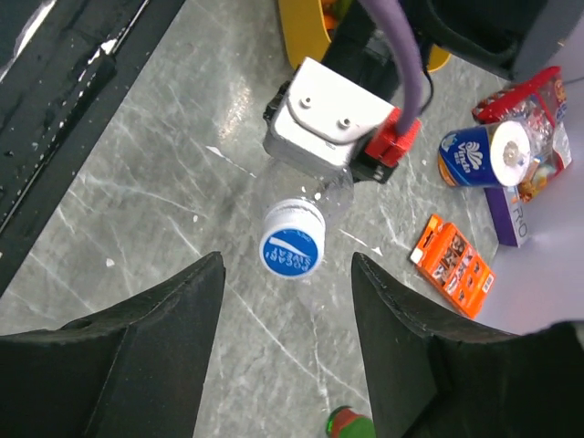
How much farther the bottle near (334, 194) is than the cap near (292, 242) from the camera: 34 millimetres.
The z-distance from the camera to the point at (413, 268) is 623 millimetres.
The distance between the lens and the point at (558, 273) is 642 millimetres.
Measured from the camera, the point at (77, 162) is 383 millimetres away.
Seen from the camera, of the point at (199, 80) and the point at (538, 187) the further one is the point at (538, 187).
